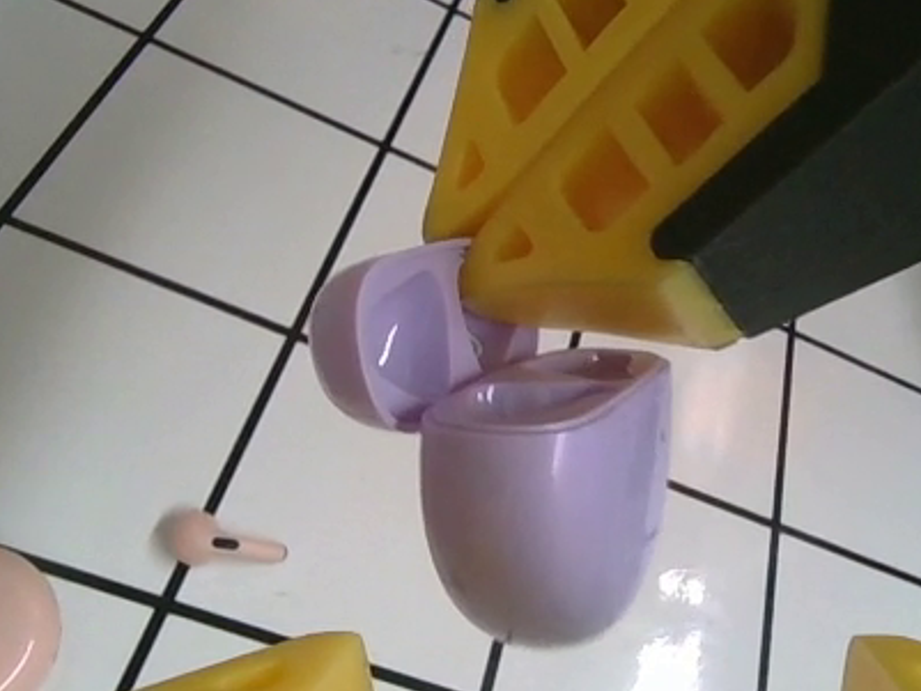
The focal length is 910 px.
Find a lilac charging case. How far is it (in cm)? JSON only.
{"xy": [545, 451], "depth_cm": 9.1}
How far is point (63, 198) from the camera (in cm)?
30.8
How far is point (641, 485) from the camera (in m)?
0.110
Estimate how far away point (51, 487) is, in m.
0.264
